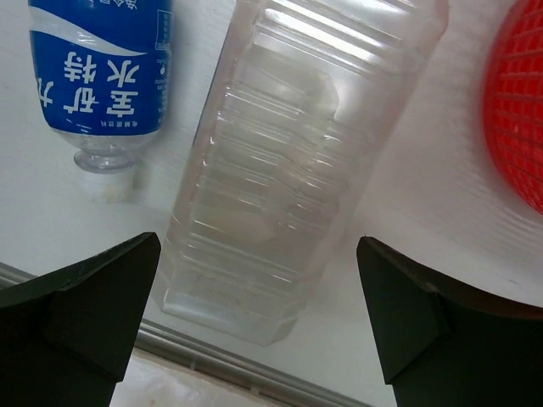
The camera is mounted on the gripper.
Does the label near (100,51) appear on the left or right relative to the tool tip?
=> Left.
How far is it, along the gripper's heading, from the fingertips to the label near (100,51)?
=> 0.061 m.
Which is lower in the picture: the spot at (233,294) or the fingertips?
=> The spot at (233,294).
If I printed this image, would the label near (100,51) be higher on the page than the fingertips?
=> Yes.
